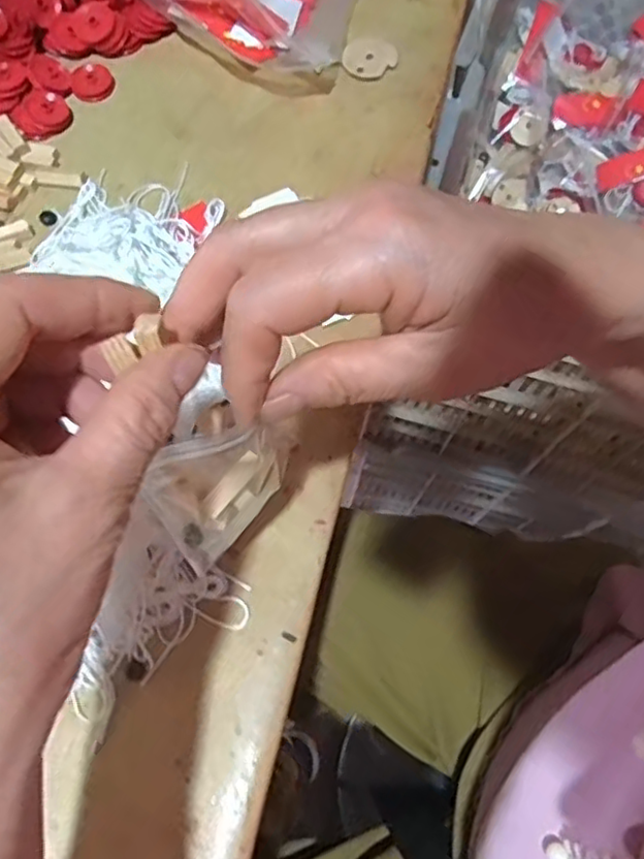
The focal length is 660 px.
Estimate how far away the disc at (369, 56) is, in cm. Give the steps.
Endpoints: (341, 58), (398, 58)
Real size ≈ 4.0 cm
Size in the image = 398 - 341 = 57 px
Distance = focal length · real size / size in the image = 660 · 4.0 / 57 = 46.3 cm
